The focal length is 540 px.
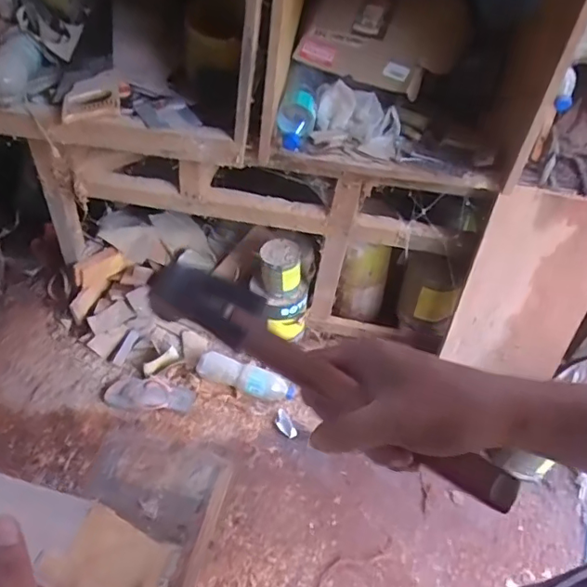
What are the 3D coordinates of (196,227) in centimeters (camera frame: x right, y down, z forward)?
(-30.5, -20.9, 170.8)

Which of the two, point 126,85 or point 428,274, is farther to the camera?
point 428,274

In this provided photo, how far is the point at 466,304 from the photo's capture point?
4.314 ft

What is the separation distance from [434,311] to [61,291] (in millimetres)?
1165

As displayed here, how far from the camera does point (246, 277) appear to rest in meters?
1.499

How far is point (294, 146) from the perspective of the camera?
111.1cm

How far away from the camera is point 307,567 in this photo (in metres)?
1.259

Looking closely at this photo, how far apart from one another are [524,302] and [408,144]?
19.73 inches

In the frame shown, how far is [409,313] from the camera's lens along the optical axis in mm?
1633

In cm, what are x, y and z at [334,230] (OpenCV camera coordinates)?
(10.6, -16.1, 139.4)

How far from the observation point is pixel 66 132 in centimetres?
112.8

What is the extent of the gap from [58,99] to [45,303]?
820 millimetres

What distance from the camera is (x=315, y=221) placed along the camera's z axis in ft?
4.513

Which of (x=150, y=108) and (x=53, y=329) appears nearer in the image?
(x=150, y=108)

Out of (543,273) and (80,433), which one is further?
(80,433)

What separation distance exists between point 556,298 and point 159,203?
1.053 m

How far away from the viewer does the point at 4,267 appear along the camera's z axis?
1.756 meters

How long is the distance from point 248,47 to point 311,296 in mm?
807

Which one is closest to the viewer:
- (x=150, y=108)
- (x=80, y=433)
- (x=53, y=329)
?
(x=150, y=108)

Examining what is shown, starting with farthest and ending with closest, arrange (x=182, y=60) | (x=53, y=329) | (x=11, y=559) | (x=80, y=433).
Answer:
1. (x=53, y=329)
2. (x=80, y=433)
3. (x=182, y=60)
4. (x=11, y=559)

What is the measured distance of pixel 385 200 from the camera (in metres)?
1.309

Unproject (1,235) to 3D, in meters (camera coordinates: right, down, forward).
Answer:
(-1.049, -0.208, 1.952)

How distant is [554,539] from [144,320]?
1260mm
